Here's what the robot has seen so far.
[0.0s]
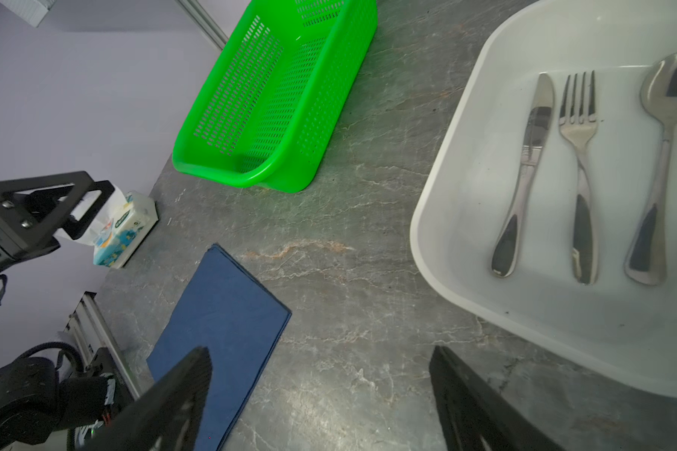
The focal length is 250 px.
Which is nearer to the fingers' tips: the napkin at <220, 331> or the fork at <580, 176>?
The fork

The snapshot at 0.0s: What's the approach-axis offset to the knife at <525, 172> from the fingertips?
152 mm

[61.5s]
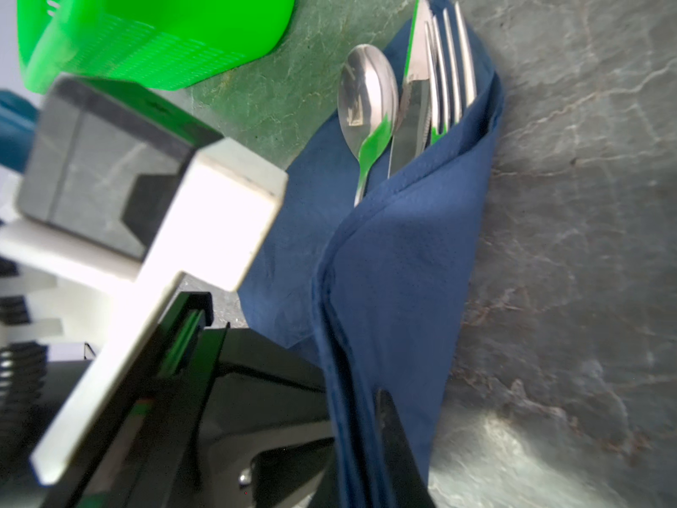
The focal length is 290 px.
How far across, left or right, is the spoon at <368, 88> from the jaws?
1 mm right

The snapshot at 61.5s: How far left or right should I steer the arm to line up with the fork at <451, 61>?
35 mm right

